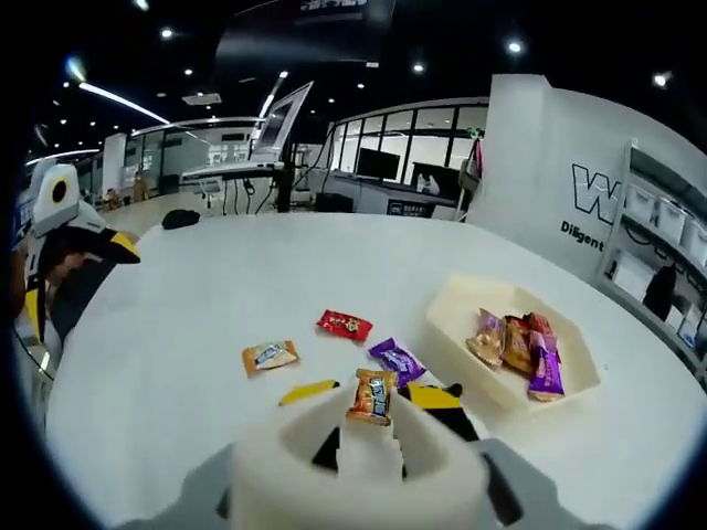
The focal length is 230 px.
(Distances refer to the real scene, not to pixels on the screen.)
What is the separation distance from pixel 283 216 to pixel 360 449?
0.529 meters

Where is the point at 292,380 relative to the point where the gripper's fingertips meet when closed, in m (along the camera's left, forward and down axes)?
(0.064, 0.018, 0.017)

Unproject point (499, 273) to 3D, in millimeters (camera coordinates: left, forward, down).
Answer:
(-276, 429, -9)

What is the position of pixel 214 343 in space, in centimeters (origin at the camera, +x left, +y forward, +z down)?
(12.5, 15.4, 5.4)

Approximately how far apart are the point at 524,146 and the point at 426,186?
1.152 meters

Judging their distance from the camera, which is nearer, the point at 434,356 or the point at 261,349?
the point at 261,349

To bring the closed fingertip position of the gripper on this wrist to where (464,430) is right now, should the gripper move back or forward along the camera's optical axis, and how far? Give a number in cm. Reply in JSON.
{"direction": "back", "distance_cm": 6.6}

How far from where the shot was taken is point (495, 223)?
2.113 metres

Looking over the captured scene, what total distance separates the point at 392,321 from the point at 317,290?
3.59 inches

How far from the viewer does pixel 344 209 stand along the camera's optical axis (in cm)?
237.7

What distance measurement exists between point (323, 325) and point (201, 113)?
21.095ft

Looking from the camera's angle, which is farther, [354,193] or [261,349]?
[354,193]

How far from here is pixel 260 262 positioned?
0.295 metres

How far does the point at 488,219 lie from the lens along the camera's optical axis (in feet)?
7.062

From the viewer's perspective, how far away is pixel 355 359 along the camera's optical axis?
176mm

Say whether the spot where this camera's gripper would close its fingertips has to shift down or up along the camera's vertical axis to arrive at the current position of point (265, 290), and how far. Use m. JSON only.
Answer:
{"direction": "up", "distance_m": 0.041}

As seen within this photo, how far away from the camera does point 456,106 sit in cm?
265.7

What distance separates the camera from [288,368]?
15.4cm

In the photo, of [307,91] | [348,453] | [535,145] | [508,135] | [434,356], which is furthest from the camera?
[508,135]

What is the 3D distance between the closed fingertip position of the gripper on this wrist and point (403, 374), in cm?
3.5

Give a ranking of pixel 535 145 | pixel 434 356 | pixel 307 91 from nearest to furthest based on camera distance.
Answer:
pixel 434 356
pixel 307 91
pixel 535 145

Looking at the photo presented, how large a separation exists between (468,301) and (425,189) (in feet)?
6.976

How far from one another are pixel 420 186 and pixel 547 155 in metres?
1.408

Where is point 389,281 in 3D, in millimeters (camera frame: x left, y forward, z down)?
(-29, 310, 4)

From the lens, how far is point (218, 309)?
0.627 feet

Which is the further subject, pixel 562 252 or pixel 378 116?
pixel 378 116

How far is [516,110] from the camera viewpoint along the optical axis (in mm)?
1544
